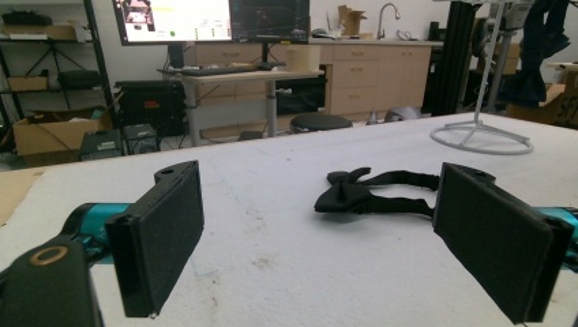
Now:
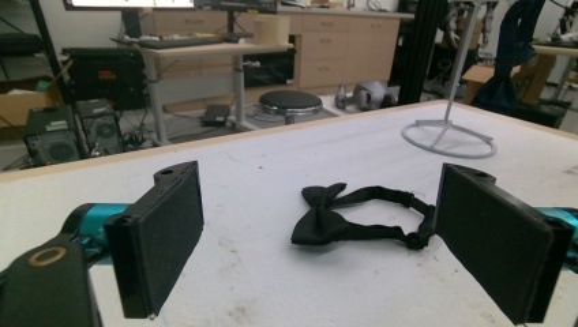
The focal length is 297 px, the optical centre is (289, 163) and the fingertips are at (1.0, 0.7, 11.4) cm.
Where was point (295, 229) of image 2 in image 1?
[318, 199]
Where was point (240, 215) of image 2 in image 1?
[267, 193]
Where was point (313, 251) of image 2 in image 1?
[337, 221]
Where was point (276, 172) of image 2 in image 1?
[303, 162]
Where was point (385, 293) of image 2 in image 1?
[407, 255]
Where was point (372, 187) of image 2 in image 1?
[397, 171]
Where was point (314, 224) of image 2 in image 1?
[337, 194]
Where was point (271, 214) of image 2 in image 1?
[297, 192]
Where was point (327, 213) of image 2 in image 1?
[350, 186]
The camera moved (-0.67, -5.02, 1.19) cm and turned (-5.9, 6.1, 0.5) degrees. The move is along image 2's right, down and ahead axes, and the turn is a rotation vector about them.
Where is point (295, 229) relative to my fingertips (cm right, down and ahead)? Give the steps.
Match in image 1: (318, 199)
Lens distortion: small
Without the rotation = (318, 199) rotated by (5.9, -6.1, -0.5) degrees = (286, 168)
Parallax in y = 168 - 229 = -61 px
Pixels from centre = 168 - 163 = 5 px
Depth = (focal length * move down - pixels from centre * move ahead) / parallax = (297 * (-5.02) - 5 * 1.19) / (-61) = (-1490.94 - 5.95) / (-61) = -1496.89 / (-61) = 24.5 cm
Right of the camera = (x - centre x) * depth / focal length = (295 - 289) * 24.5 / 297 = 0.5 cm
Down from the camera = (y - centre y) * depth / focal length = (229 - 163) * 24.5 / 297 = 5.4 cm
From the fingertips = (right, down, depth) - fingertips = (0.5, 5.4, 24.5) - (1.0, 0.7, 11.4) = (-0.5, 4.7, 13.1) cm
If I closed now, would that point be between the fingertips? no
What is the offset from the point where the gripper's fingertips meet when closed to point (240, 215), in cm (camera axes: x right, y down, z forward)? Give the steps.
Match in image 1: (267, 193)
Lens distortion: small
Without the rotation = (267, 193) rotated by (5.9, -6.1, -0.5) degrees = (235, 163)
Parallax in y = 163 - 215 = -52 px
Pixels from centre = 163 - 163 = 0 px
Depth = (focal length * move down - pixels from centre * move ahead) / parallax = (297 * (-5.02) - 0 * 1.19) / (-52) = (-1490.94 - 0) / (-52) = -1490.94 / (-52) = 28.7 cm
Right of the camera = (x - centre x) * depth / focal length = (240 - 289) * 28.7 / 297 = -4.7 cm
Down from the camera = (y - centre y) * depth / focal length = (215 - 163) * 28.7 / 297 = 5.0 cm
From the fingertips = (right, down, depth) - fingertips = (-4.7, 5.0, 28.7) - (1.0, 0.7, 11.4) = (-5.7, 4.3, 17.3) cm
If I closed now, would that point be between the fingertips? no
